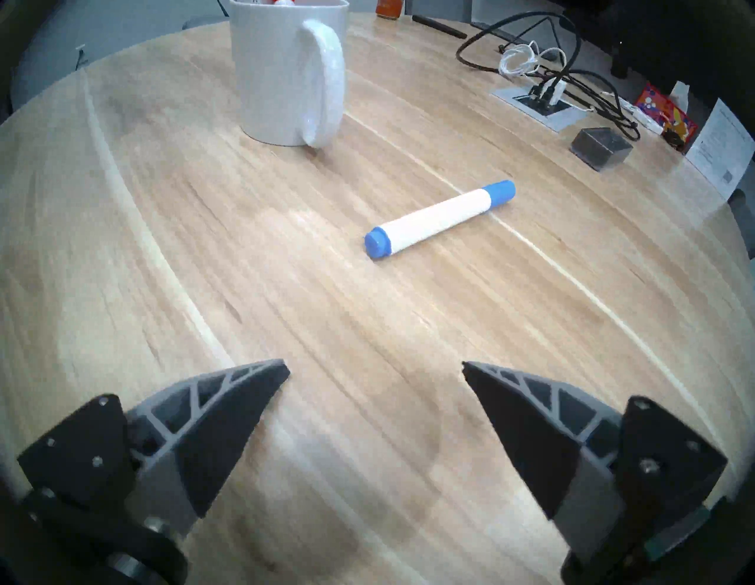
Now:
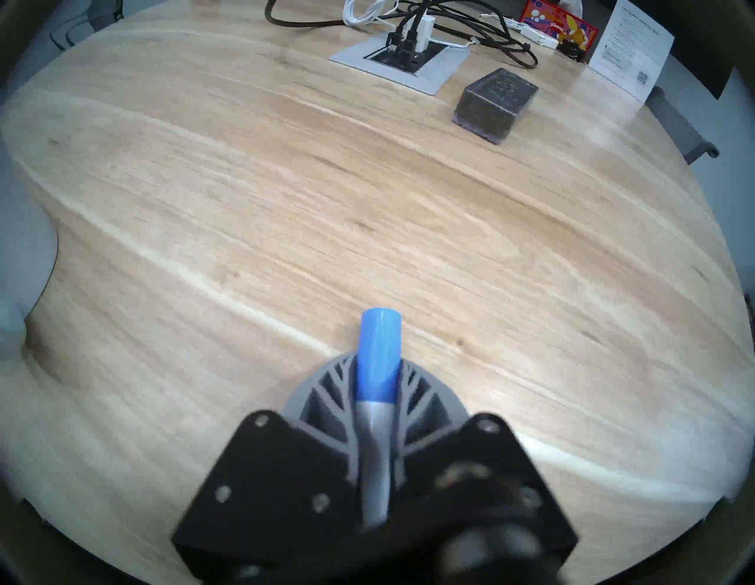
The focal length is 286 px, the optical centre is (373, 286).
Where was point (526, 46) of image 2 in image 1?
[634, 124]
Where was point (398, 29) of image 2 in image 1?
[540, 85]
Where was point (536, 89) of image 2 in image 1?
[631, 147]
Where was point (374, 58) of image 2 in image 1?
[519, 100]
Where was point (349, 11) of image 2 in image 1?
[503, 64]
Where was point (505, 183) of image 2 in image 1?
[596, 189]
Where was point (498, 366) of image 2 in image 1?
[576, 256]
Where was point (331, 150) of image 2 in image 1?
[492, 137]
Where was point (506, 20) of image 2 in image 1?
[622, 101]
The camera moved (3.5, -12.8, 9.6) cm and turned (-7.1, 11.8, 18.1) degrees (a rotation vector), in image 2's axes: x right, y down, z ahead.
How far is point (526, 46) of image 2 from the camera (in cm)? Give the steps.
In image 1: (634, 124)
Lens distortion: too large to triangulate
Estimated depth ≈ 48.6 cm
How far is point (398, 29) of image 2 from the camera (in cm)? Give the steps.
In image 1: (540, 85)
Lens distortion: too large to triangulate
Estimated depth ≈ 28.2 cm
